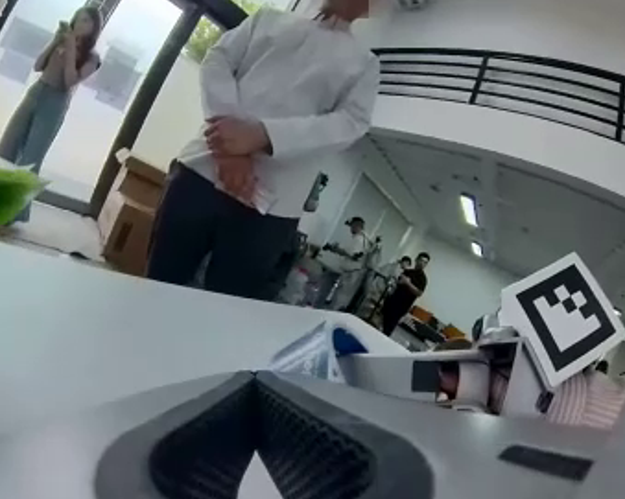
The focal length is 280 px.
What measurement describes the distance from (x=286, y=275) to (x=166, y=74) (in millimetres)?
2504

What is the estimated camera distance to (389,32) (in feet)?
11.606

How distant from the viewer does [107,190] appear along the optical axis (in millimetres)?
2174

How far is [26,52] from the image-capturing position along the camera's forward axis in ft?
4.043

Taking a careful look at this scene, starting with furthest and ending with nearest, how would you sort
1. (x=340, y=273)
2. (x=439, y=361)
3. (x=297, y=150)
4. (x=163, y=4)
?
(x=340, y=273), (x=163, y=4), (x=297, y=150), (x=439, y=361)

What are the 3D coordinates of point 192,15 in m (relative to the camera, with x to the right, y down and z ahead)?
(-1.082, -2.364, 2.086)

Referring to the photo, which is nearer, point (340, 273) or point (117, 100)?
point (117, 100)

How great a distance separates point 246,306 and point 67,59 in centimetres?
199.1

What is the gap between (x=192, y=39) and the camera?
2.223m

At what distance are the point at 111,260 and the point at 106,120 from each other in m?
1.365

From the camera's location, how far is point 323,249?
14.494 feet

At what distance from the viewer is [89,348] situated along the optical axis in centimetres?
20.7

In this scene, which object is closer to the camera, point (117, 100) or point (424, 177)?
point (117, 100)

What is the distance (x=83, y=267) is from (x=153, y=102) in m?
2.689

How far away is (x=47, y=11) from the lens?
1199 millimetres

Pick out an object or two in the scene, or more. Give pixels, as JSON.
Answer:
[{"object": "tape", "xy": [310, 350]}]

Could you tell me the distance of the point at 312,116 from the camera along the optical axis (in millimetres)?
693

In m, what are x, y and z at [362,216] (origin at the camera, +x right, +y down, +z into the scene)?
(0.905, -0.593, 5.082)
